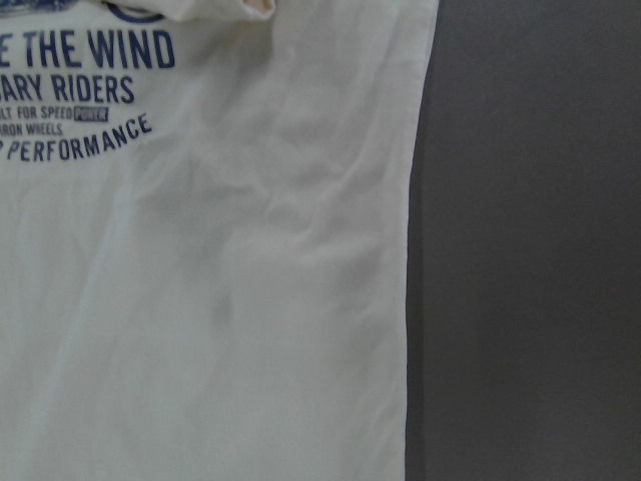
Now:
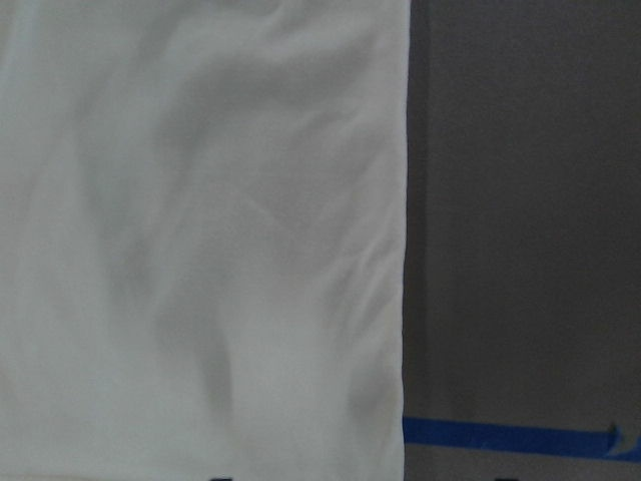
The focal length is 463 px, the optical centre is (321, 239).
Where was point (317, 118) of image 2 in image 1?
[337, 309]
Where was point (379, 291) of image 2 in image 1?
[384, 447]
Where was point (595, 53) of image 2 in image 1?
[551, 270]
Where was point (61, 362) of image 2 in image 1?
out of view
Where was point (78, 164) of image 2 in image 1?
[150, 333]
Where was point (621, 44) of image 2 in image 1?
[571, 264]
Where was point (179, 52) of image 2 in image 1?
[233, 254]
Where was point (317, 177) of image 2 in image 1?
[336, 354]
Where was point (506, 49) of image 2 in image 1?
[482, 264]
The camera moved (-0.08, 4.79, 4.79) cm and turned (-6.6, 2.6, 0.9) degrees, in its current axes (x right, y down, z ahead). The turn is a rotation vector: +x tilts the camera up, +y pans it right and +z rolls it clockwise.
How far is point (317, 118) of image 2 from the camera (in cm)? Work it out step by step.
Same point in image 1: (337, 309)
Lens distortion: small
With the camera's turn undone = (337, 309) rotated by (6.6, -2.6, -0.9) degrees = (317, 255)
Shift in y = 255 - 118 = 137 px
Pixels from centre = 255 - 239 = 16 px
Depth = (focal length × move down - pixels from centre × move ahead) / shift = (463 × 4.79 - 16 × 4.79) / 137 = (2217.77 - 76.64) / 137 = 2141.13 / 137 = 15.6 cm
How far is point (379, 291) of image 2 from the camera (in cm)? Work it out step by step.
Same point in image 1: (384, 447)
Lens distortion: small
With the camera's turn undone = (384, 447) rotated by (6.6, -2.6, -0.9) degrees = (363, 384)
Shift in y = 384 - 291 = 93 px
Pixels from centre = 384 - 239 = 145 px
Depth = (focal length × move down - pixels from centre × move ahead) / shift = (463 × 4.79 - 145 × 4.79) / 93 = (2217.77 - 694.55) / 93 = 1523.22 / 93 = 16.4 cm
